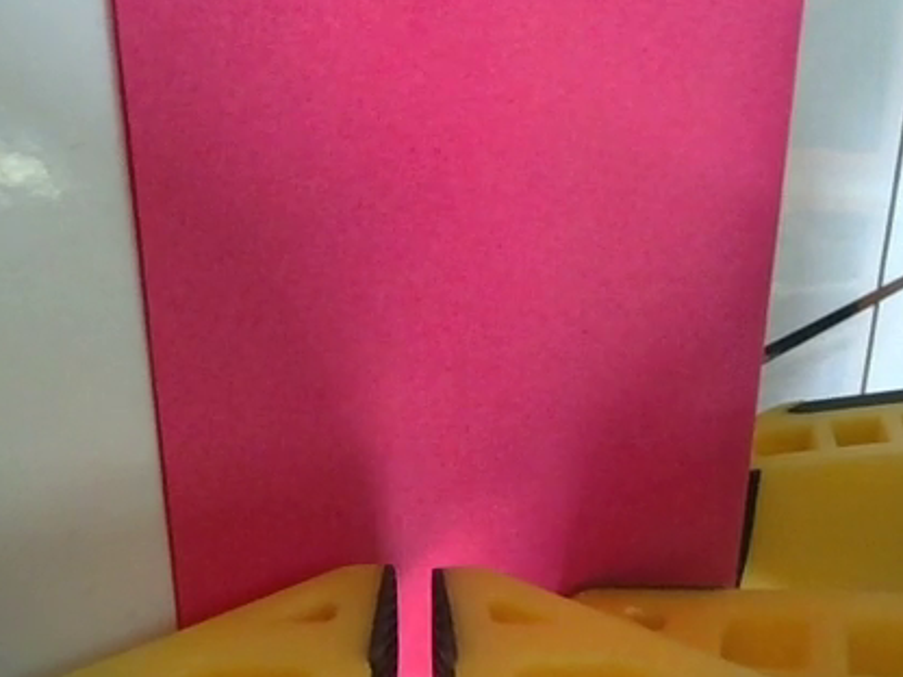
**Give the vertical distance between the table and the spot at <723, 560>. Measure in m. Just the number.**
0.017

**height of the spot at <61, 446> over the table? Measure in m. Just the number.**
0.000

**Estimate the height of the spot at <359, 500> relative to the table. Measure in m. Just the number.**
0.000

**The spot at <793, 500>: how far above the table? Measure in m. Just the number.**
0.021

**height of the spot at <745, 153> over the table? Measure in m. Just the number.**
0.015

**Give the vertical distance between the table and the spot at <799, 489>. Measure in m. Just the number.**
0.022

